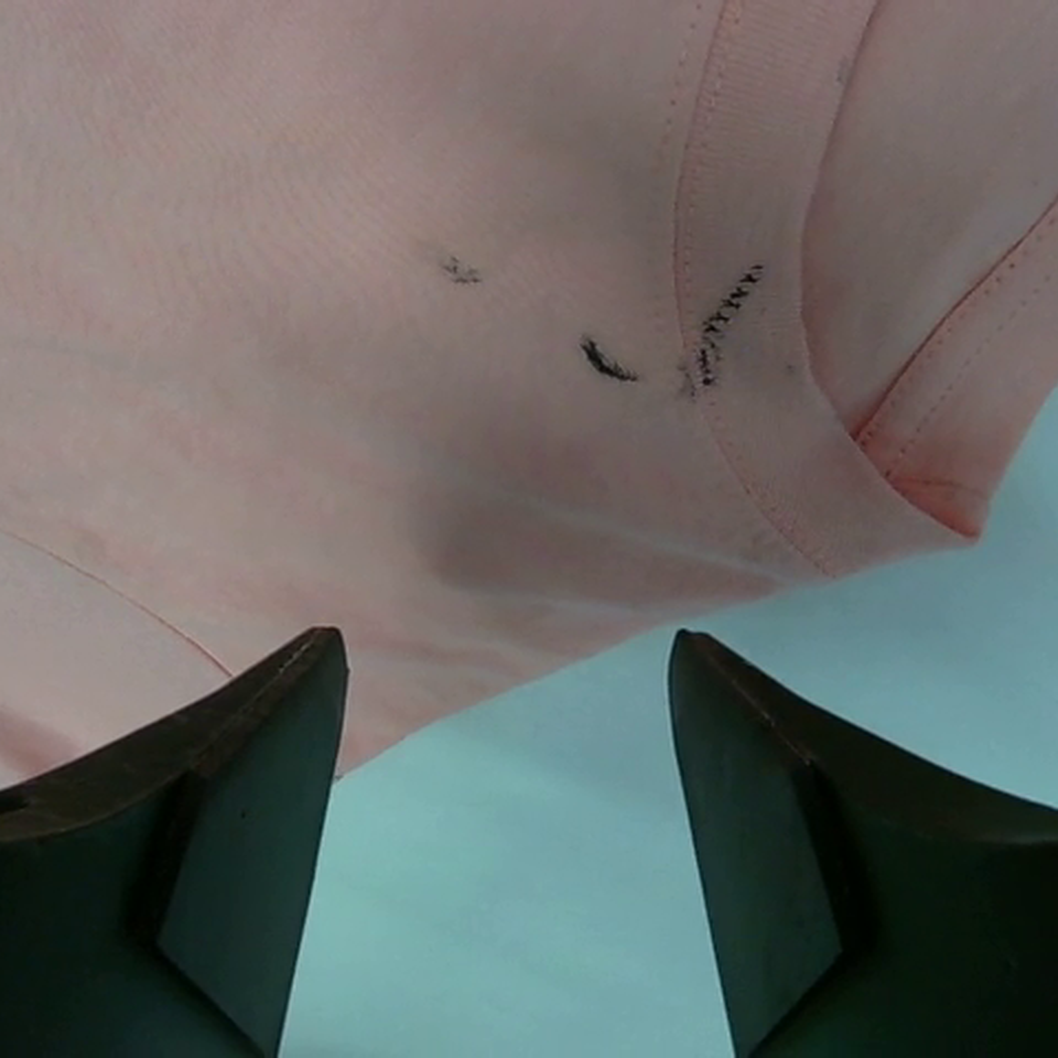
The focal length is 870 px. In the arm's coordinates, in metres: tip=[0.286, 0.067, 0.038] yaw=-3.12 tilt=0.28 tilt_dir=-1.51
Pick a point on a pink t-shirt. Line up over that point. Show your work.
Pink t-shirt: pixel (494, 340)
Spot straight below the gripper: (507, 540)
Gap right in the picture ≈ -0.001 m
Gap up in the picture ≈ 0.043 m
Picture right, in the arm's axes = (cos(yaw), sin(yaw)) = (cos(-3.12), sin(-3.12)) = (-1.000, -0.022)
Picture up, in the arm's axes = (-sin(yaw), cos(yaw)) = (0.022, -1.000)
Move = gap right × picture right + gap up × picture up = -0.001 × (-1.000, -0.022) + 0.043 × (0.022, -1.000) = (0.002, -0.043) m
Goal = tip + move = (0.286, 0.067) + (0.002, -0.043) = (0.288, 0.024) m
Distance to move = √(0.002² + (-0.043)²) = 0.043 m
Lined up before moving (within 0.02 m)? 0.043 ≥ 0.02, so no
